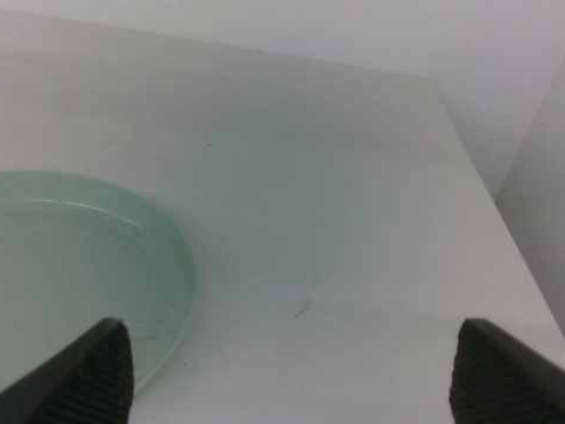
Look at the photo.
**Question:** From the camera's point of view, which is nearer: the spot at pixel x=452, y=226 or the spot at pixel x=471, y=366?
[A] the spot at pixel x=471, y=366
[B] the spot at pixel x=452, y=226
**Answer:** [A] the spot at pixel x=471, y=366

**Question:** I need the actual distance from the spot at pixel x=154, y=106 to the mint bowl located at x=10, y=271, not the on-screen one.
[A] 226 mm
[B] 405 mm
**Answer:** [A] 226 mm

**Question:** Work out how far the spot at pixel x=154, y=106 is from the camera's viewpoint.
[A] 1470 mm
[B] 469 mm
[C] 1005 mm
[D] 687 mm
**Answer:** [B] 469 mm

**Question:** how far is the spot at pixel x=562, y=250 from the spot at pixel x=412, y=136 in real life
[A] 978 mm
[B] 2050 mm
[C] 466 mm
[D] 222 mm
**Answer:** [D] 222 mm

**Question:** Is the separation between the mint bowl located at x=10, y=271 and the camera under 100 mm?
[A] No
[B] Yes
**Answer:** [A] No

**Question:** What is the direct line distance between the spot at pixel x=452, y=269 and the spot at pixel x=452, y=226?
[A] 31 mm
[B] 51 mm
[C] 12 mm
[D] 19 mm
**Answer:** [B] 51 mm

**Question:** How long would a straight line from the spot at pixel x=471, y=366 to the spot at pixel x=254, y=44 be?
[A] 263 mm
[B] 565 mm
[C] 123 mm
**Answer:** [B] 565 mm

